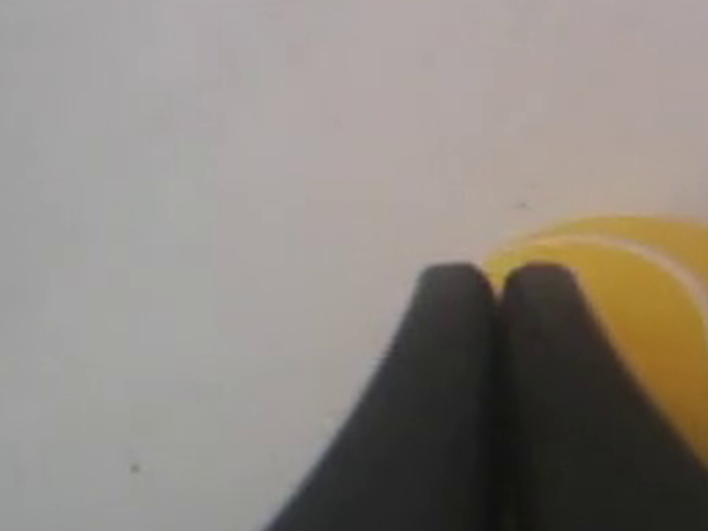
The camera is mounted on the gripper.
Operator: What's the straight distance from the point at <141, 204> over to the point at <122, 177>? Give it in metres.
Robot: 0.005 meters.
Operator: What's the distance to the point at <307, 50> from the camera position? Give it in metres.
Robot: 0.186 meters.
Operator: Report the point-to-point distance between the point at <180, 279> and the point at <307, 50>. Give it in metres.
Robot: 0.036 meters.
Operator: Depth reading at the point at <141, 204>? Give it in metres.
Robot: 0.190 meters.
